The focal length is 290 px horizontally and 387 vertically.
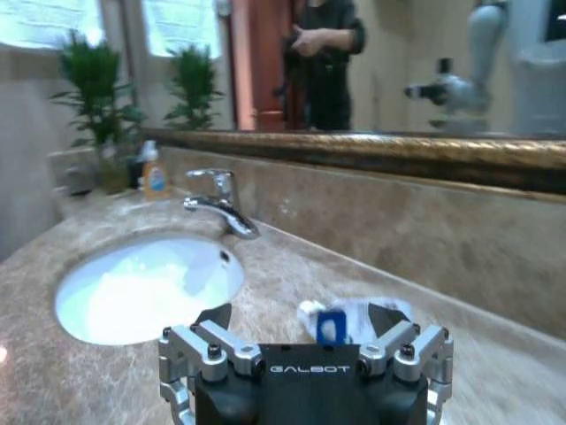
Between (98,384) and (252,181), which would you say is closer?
(98,384)

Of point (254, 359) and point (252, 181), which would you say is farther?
point (252, 181)

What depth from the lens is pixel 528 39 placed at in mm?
892

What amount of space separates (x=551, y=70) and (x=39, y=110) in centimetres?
199.1

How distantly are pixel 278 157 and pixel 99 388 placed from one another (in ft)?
1.516

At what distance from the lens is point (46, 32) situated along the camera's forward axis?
131.6 cm

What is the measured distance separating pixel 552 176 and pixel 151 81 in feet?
5.790

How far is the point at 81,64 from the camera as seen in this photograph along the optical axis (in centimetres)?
105.8

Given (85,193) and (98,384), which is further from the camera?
(85,193)

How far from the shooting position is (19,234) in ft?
4.203

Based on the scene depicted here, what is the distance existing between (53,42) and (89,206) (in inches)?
29.93

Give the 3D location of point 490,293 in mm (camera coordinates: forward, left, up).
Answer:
(382, -278, -74)

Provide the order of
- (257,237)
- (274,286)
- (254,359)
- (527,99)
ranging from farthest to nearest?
1. (527,99)
2. (257,237)
3. (274,286)
4. (254,359)

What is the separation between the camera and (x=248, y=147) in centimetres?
73.2

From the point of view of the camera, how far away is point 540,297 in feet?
1.123

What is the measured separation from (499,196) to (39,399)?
22.52 inches

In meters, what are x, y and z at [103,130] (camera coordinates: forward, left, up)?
(1.136, 0.713, 0.266)

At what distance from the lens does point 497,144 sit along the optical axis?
1.123 feet

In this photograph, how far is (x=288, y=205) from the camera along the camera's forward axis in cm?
66.6

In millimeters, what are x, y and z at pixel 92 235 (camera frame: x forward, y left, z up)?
(774, 517, -31)

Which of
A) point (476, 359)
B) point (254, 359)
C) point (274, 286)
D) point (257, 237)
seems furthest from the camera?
point (257, 237)

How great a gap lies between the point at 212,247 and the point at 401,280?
1.481 ft

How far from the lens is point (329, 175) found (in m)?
0.559
